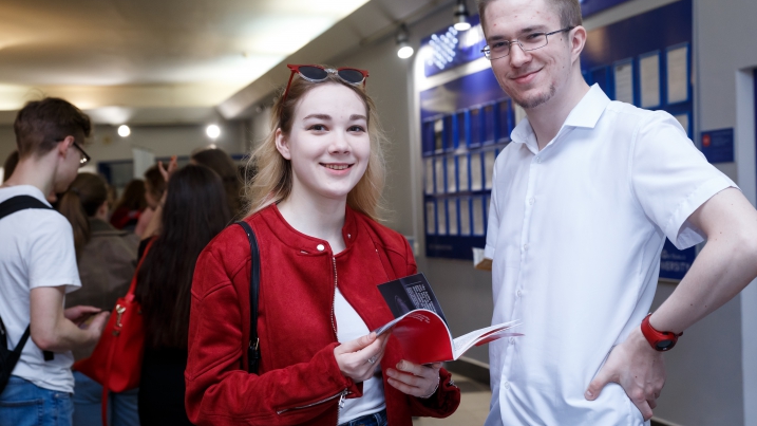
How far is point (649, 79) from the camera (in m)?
5.102
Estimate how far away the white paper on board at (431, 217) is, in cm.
839.8
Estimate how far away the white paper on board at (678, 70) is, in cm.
486.3
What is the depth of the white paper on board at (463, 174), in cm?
764.5
